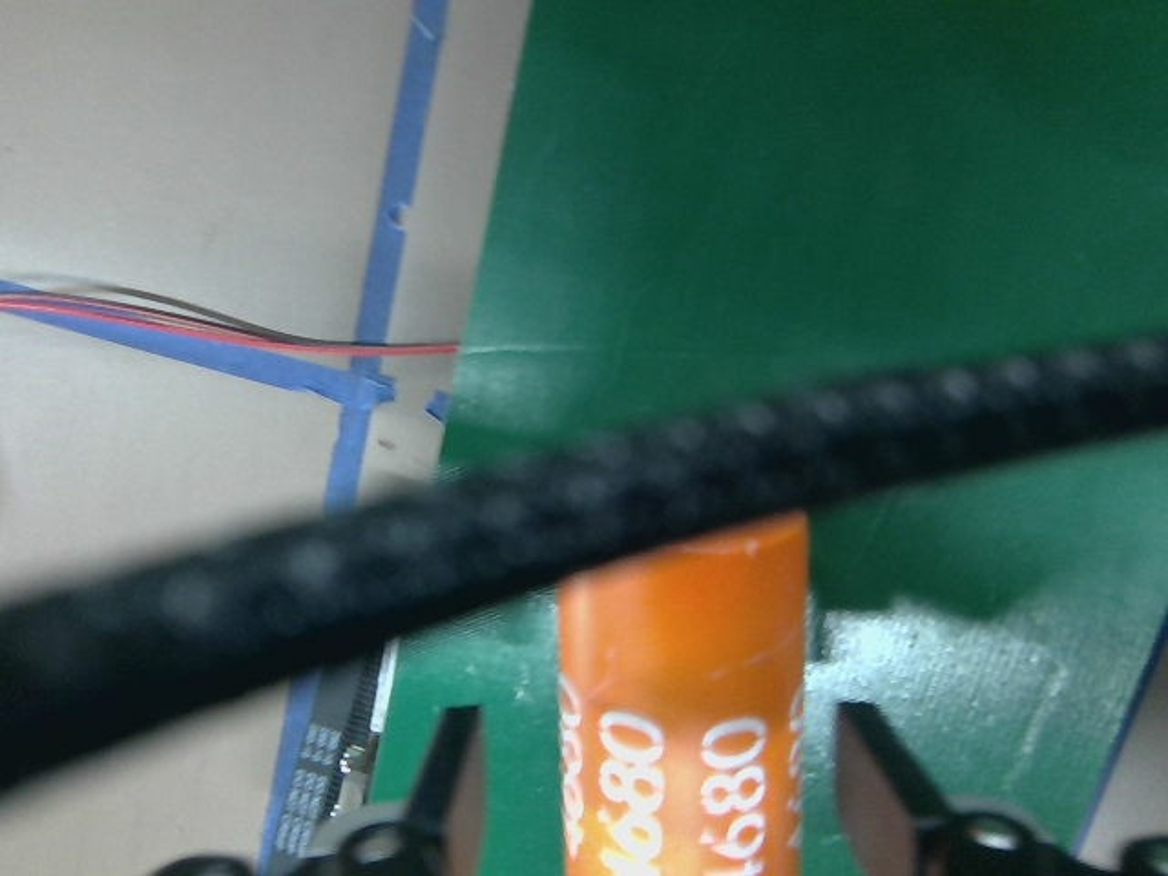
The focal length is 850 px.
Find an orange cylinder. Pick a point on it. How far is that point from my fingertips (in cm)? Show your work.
Where the fingertips would meet: pixel (654, 744), depth ≈ 16.0 cm
Orange cylinder: pixel (683, 634), depth ≈ 14.1 cm
Forward = object depth - fingertip depth = 14.1 - 16.0 = -1.9 cm
Right of the fingertips ≈ 0.3 cm
Down from the fingertips ≈ -2.5 cm
Distance = √(forward² + right² + down²) = √((-1.9)² + 0.3² + (-2.5)²) = 3.2 cm
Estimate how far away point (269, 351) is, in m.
0.261
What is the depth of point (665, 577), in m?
0.141
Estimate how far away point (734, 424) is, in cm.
17.0
